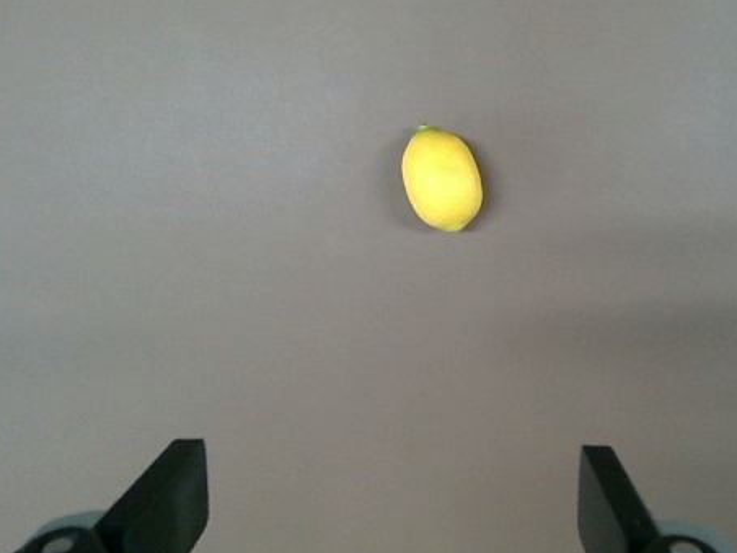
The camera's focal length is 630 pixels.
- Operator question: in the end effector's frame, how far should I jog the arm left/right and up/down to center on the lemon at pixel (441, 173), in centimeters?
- 1.5 cm to the right / 8.2 cm up.
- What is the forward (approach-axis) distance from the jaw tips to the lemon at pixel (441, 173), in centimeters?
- About 34.9 cm.
